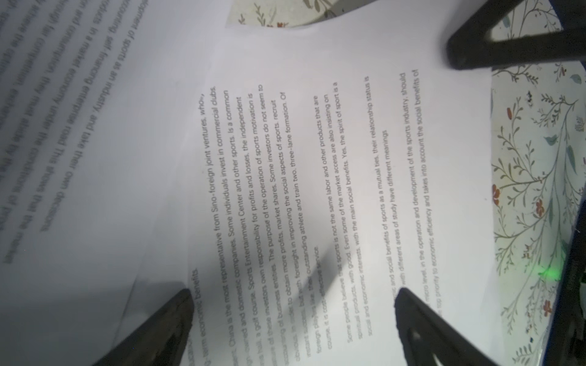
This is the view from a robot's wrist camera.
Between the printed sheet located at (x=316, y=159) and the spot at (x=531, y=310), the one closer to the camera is the printed sheet located at (x=316, y=159).
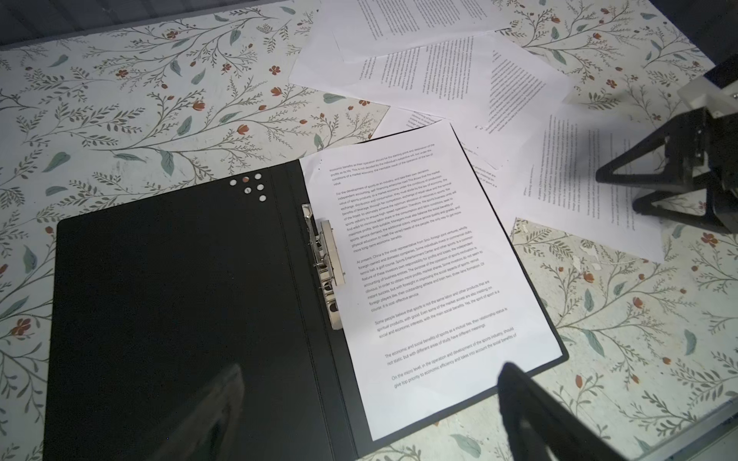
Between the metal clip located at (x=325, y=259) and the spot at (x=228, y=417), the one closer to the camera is the spot at (x=228, y=417).
